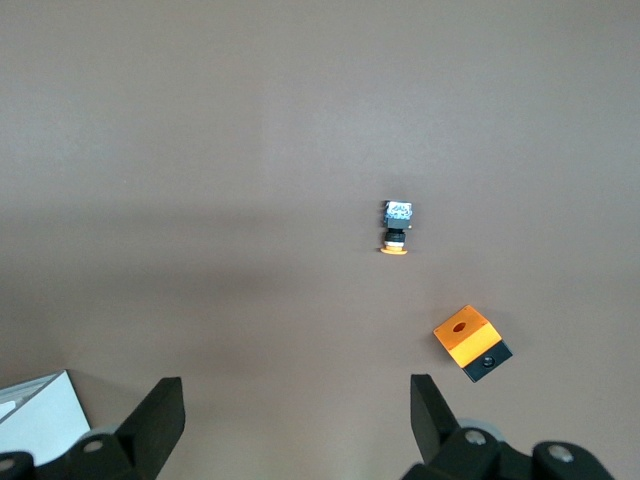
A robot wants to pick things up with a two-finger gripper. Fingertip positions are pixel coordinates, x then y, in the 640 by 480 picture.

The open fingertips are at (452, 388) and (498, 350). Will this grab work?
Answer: No

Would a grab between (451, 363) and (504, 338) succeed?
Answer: Yes

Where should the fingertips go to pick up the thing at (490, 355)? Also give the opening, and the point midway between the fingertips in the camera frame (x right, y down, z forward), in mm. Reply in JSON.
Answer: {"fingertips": [[448, 362], [498, 325]], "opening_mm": 90, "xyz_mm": [223, 152, 569]}

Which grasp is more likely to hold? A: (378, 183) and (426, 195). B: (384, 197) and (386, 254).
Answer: B

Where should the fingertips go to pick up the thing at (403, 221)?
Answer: [[377, 224], [414, 228]]

